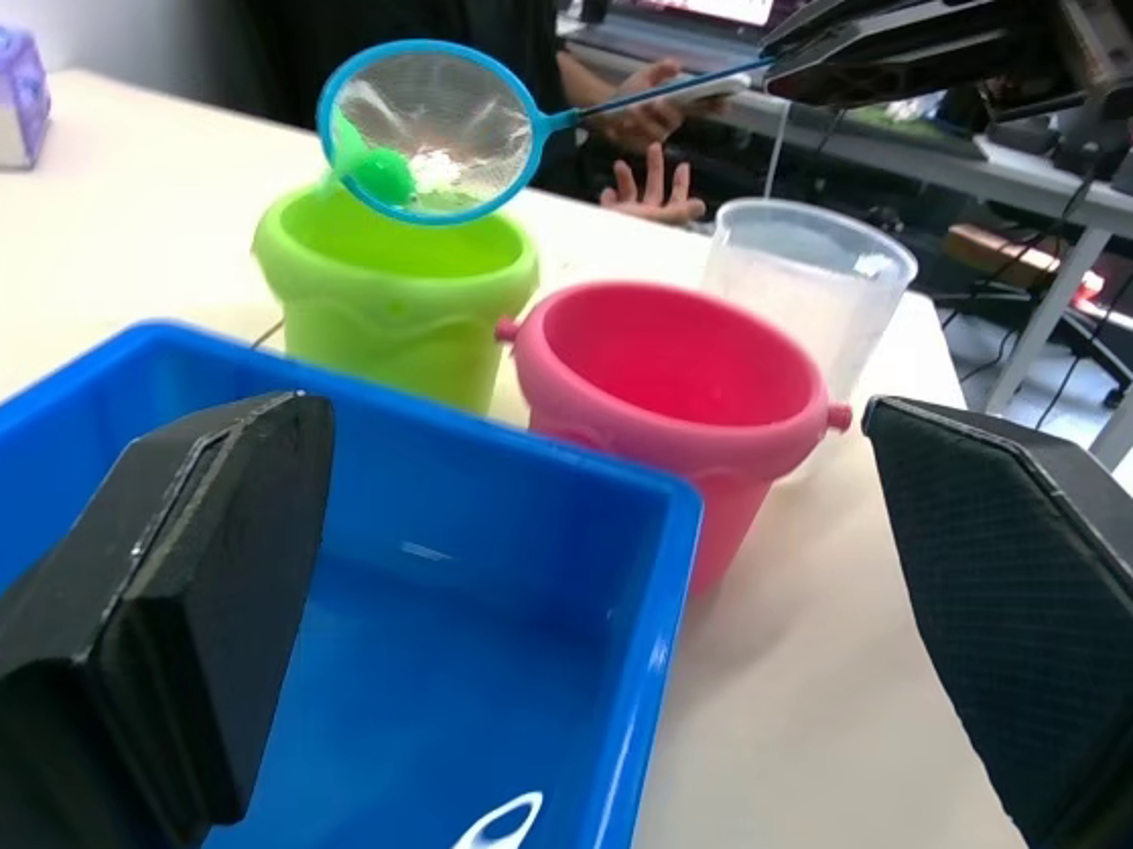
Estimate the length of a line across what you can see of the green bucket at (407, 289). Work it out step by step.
Real size ≈ 9.3 cm
Edges: (254, 243), (501, 318)
Size in pixels = √((501 - 254)² + (318 - 243)²) = 258 px
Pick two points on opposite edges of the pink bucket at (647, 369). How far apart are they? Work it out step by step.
Real size ≈ 10.7 cm
Edges: (568, 288), (767, 490)
Size in pixels = √((767 - 568)² + (490 - 288)²) = 284 px
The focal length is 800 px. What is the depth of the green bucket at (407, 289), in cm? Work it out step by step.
Depth = focal length × real size / size in pixels = 800 × 9.3 / 258 = 28.8 cm
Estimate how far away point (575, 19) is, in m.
1.188
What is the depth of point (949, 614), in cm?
8.2
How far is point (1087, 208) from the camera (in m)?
0.926
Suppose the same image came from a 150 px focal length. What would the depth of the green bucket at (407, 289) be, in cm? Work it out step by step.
Depth = focal length × real size / size in pixels = 150 × 9.3 / 258 = 5.4 cm
